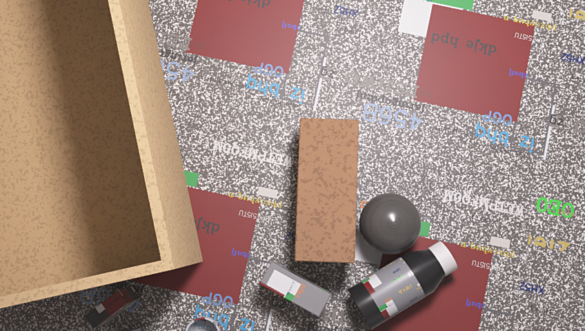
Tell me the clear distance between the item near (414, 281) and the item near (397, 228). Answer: Approximately 4 mm.
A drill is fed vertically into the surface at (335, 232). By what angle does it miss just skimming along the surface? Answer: Approximately 90°.
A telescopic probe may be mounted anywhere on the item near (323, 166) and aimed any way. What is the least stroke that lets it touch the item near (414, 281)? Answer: Approximately 19 mm.
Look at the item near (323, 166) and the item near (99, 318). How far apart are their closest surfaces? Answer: Approximately 151 mm.
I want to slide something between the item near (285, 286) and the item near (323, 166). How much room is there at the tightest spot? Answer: Approximately 11 mm.
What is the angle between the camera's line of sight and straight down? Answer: Approximately 6°.
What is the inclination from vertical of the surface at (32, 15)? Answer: Approximately 90°.
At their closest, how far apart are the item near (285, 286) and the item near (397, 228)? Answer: Approximately 56 mm.
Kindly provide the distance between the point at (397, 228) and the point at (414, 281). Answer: Approximately 52 mm.
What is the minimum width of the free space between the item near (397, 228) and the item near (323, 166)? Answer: Approximately 5 mm.
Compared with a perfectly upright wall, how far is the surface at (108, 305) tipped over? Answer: Approximately 90°.
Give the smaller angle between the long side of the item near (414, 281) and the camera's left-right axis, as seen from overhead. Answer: Approximately 31°.
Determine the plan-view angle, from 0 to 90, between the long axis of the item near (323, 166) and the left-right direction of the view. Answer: Approximately 88°.
